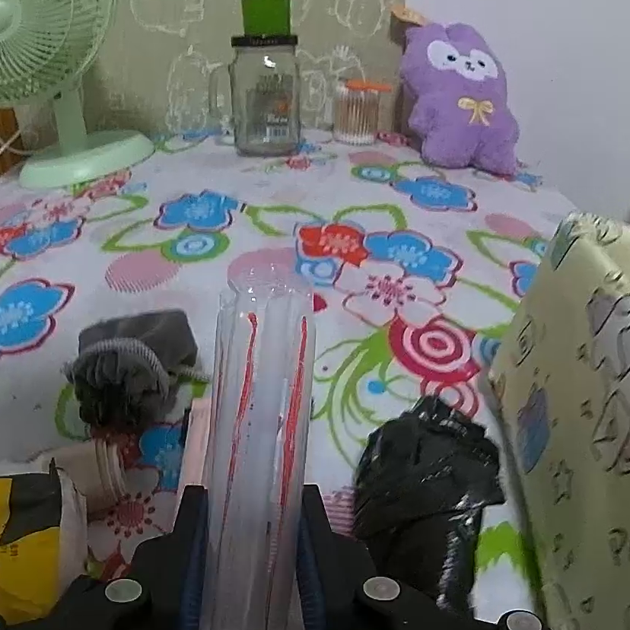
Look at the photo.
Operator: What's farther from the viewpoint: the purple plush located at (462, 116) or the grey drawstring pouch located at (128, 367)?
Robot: purple plush
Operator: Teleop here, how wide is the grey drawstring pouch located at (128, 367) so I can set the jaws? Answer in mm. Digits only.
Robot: 57
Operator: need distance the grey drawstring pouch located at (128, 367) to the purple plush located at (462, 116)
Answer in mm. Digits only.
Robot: 470
